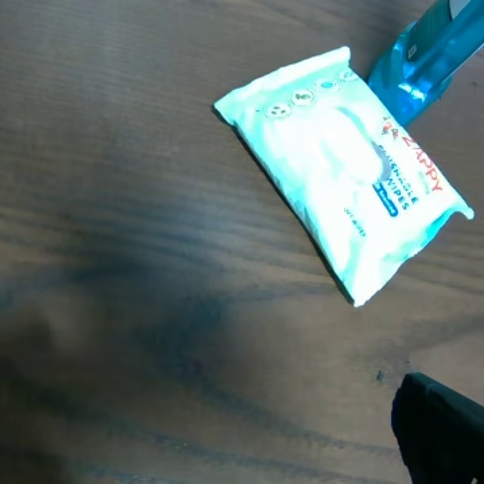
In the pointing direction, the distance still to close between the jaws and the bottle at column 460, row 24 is 0.166m.
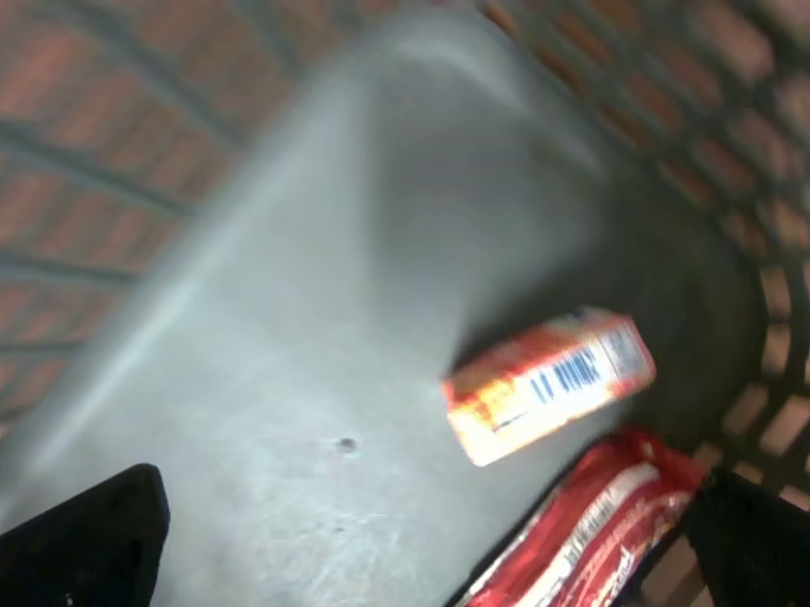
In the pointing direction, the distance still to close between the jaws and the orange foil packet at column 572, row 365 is 0.097m.
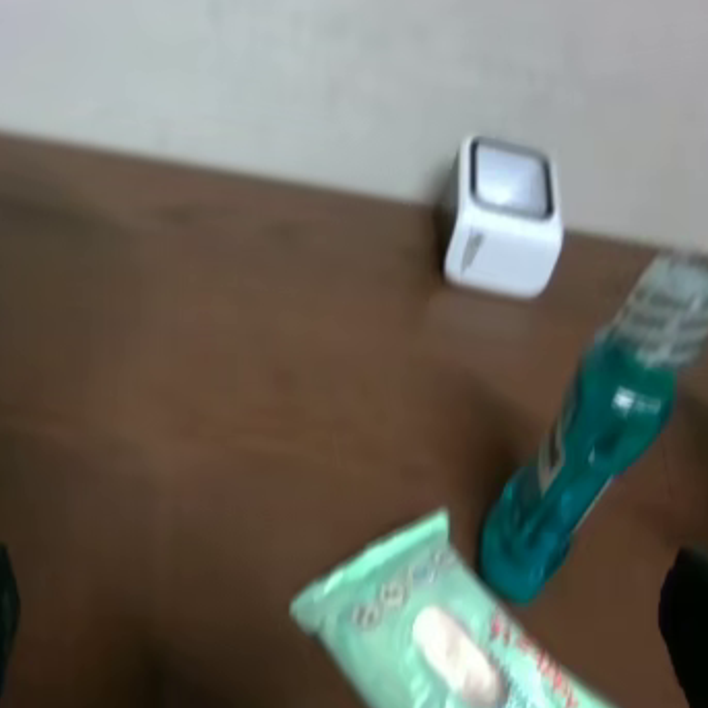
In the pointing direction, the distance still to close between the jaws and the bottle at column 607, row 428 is 0.154m.
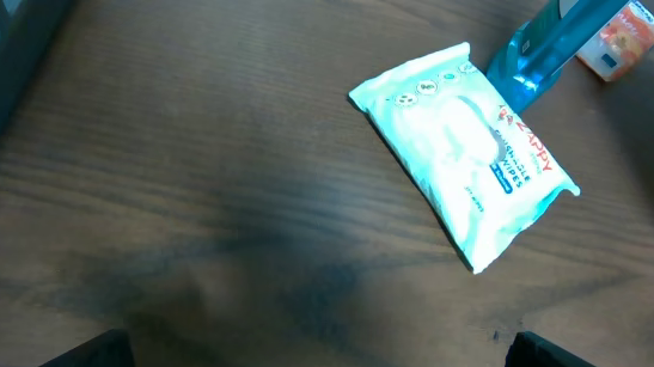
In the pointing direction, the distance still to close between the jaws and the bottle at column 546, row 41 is 0.180m.
